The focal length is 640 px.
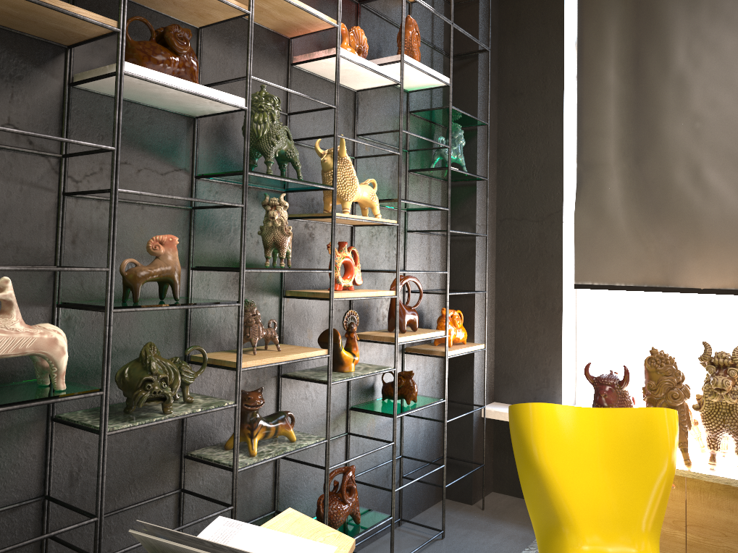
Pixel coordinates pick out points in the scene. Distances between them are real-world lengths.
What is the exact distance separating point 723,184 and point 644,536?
1.94 meters

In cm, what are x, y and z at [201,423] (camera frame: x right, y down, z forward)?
(-62, 54, 242)

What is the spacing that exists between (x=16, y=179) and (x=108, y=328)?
51 centimetres

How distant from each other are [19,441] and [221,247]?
0.93 meters

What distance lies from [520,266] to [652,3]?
1705mm

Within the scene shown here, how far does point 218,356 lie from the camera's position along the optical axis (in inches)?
92.0

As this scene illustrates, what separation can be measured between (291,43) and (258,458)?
1.71 metres

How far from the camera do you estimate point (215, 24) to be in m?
2.26

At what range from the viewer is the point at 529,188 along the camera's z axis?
400 centimetres

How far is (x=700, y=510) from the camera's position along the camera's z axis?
294cm

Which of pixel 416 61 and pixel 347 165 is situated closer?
pixel 347 165

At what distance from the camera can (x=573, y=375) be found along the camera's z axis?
13.4 ft

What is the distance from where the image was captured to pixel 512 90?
4058 millimetres

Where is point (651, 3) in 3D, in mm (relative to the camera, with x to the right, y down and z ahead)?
(1615, -1557, 3559)

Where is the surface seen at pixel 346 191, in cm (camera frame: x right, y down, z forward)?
(-10, -37, 274)

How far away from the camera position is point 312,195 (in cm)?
289

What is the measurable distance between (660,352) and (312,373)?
5.30 feet

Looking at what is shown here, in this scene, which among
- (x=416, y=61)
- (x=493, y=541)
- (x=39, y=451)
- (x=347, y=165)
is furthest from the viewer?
(x=493, y=541)

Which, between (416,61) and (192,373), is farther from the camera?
(416,61)

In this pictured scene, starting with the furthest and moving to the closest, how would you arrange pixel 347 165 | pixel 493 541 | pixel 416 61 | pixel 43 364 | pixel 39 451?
pixel 493 541, pixel 416 61, pixel 347 165, pixel 39 451, pixel 43 364

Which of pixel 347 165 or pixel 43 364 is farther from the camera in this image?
pixel 347 165

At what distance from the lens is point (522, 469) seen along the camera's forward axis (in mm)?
2575

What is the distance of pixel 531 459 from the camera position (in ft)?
8.24
